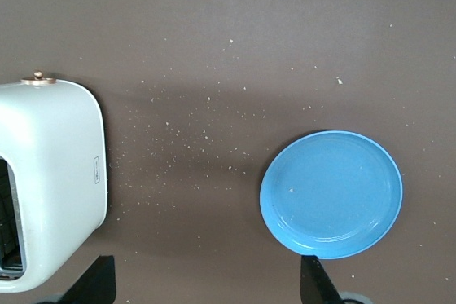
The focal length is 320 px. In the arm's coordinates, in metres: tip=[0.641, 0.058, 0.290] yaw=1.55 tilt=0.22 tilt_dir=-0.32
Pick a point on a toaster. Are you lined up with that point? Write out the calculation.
Toaster: at (37, 172)
Where the gripper would land: (235, 125)
Error right in the picture ≈ -0.190 m
Error up in the picture ≈ -0.008 m
Picture right, in the arm's axes = (cos(yaw), sin(yaw)) = (cos(1.55), sin(1.55)) = (0.021, 1.000)
Picture up, in the arm's axes = (-sin(yaw), cos(yaw)) = (-1.000, 0.021)
Move = error right × picture right + error up × picture up = -0.190 × (0.021, 1.000) + (-0.008) × (-1.000, 0.021) = (0.004, -0.190) m
New position = tip + move = (0.641, 0.058) + (0.004, -0.190) = (0.645, -0.132) m
Distance to move = √(0.004² + (-0.190)²) = 0.190 m
Lined up (within 0.02 m)? 0.190 ≥ 0.02, so no
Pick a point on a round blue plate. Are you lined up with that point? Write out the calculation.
Round blue plate: at (332, 187)
Where the gripper would land: (235, 125)
Error right in the picture ≈ 0.141 m
Error up in the picture ≈ -0.092 m
Picture right, in the arm's axes = (cos(yaw), sin(yaw)) = (cos(1.55), sin(1.55)) = (0.021, 1.000)
Picture up, in the arm's axes = (-sin(yaw), cos(yaw)) = (-1.000, 0.021)
Move = error right × picture right + error up × picture up = 0.141 × (0.021, 1.000) + (-0.092) × (-1.000, 0.021) = (0.095, 0.139) m
New position = tip + move = (0.641, 0.058) + (0.095, 0.139) = (0.736, 0.197) m
Distance to move = √(0.095² + 0.139²) = 0.168 m
Lined up (within 0.02 m)? 0.168 ≥ 0.02, so no
